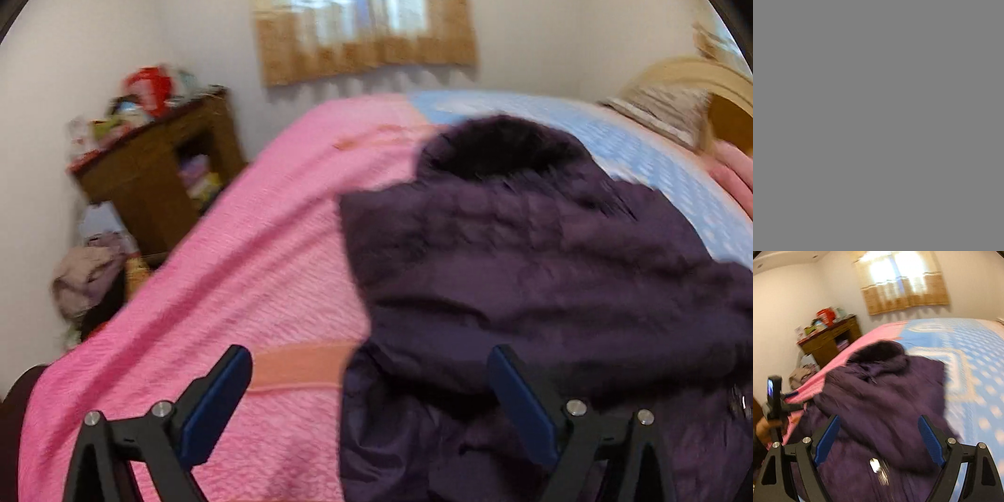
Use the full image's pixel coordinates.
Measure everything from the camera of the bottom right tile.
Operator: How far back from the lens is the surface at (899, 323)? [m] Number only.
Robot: 1.096
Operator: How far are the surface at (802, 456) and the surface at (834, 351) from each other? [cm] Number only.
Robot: 191.2
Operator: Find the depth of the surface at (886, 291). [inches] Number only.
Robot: 65.3
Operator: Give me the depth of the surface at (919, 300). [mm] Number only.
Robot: 1573
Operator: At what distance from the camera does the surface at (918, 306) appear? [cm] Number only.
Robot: 168.3
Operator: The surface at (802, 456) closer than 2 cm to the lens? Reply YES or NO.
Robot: NO
